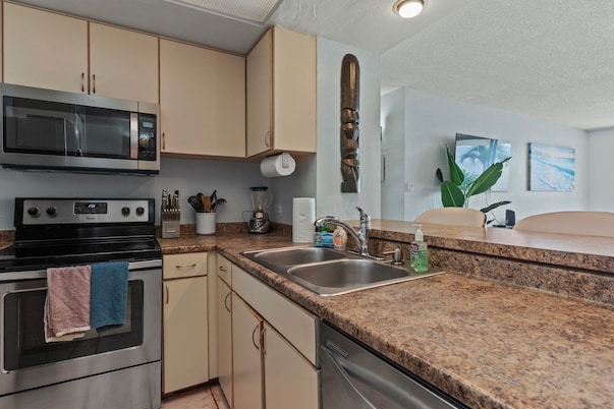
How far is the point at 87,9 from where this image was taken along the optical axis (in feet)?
5.48

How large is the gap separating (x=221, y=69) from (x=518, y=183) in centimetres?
488

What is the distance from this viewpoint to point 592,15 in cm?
211

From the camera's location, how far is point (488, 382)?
48 centimetres

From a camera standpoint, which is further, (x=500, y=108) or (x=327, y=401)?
(x=500, y=108)

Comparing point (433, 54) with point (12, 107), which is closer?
point (12, 107)

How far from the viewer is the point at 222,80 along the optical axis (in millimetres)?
2142

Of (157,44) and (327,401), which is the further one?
(157,44)

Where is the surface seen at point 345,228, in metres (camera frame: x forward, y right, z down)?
(1.55, 0.20, 0.12)

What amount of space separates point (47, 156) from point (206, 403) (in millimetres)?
1624

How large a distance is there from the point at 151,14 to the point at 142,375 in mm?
2018

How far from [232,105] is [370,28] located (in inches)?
41.5

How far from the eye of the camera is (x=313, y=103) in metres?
1.97

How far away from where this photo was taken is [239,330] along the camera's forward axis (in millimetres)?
1448

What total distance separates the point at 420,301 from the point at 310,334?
33cm

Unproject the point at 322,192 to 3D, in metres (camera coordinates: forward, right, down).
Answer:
(2.01, 0.10, -0.08)

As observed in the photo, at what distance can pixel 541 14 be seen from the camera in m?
2.05

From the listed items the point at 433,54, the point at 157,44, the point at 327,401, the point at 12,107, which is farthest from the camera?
the point at 433,54

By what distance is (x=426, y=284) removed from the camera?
1.02 m

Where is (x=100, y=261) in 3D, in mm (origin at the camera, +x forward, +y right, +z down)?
(1438, -1001, 278)

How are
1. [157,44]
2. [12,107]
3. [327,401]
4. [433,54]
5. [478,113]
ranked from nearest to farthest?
[327,401], [12,107], [157,44], [433,54], [478,113]

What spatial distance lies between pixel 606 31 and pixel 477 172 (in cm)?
194

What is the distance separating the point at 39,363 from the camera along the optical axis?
1.36 m
